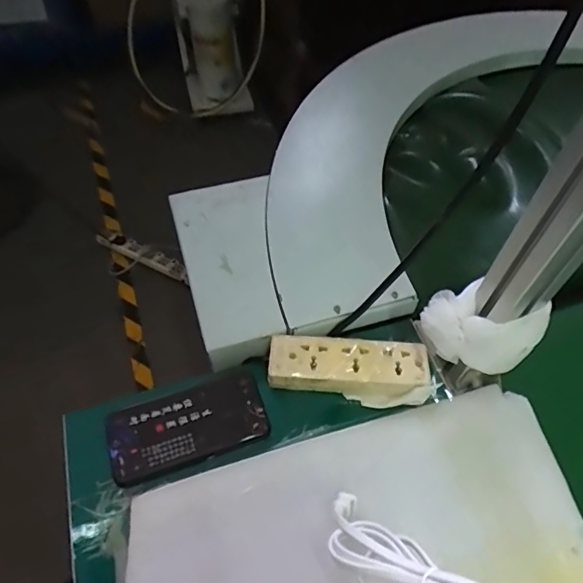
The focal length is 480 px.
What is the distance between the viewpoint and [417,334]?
56.2 cm

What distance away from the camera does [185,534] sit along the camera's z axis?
1.426 feet

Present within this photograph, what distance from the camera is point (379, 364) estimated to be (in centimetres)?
50.4

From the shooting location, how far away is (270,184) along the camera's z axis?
2.108 ft

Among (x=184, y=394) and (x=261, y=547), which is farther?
(x=184, y=394)

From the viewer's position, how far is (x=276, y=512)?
44.7cm

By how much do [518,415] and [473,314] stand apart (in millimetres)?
129

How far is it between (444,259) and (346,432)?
30.1 cm

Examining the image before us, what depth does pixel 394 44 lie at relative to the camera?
859 mm

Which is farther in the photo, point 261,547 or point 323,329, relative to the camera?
point 323,329

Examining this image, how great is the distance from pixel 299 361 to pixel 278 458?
0.100 metres

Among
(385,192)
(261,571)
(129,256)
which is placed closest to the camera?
(261,571)

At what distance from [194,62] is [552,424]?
5.190 ft

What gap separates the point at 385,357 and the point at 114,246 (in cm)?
133.5

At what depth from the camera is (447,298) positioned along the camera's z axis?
0.448 m

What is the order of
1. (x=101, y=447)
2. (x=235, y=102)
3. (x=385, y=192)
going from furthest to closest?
(x=235, y=102) → (x=385, y=192) → (x=101, y=447)

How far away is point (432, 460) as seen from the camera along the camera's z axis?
47.0 cm

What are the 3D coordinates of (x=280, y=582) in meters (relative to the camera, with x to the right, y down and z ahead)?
(-0.009, 0.255, 0.420)

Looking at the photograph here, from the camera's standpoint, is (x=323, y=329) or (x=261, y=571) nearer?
(x=261, y=571)

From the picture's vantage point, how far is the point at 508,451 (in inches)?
18.37

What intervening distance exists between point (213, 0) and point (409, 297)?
4.450ft

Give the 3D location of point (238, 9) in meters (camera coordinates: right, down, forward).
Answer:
(-0.177, -0.939, 1.590)

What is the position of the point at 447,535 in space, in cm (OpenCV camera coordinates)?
(14.6, 22.8, 44.7)
